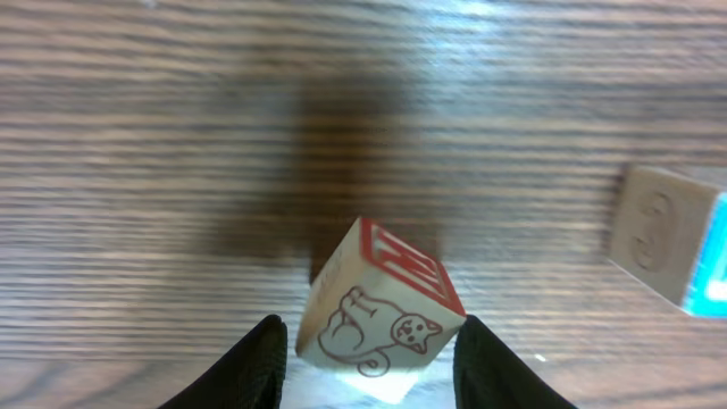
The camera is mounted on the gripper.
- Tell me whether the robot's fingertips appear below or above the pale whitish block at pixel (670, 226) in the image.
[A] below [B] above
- A
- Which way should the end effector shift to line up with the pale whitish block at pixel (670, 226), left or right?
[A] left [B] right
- B
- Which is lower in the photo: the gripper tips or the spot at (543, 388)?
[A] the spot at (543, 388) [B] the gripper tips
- A
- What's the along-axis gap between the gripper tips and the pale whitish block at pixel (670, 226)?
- 0.6 cm.
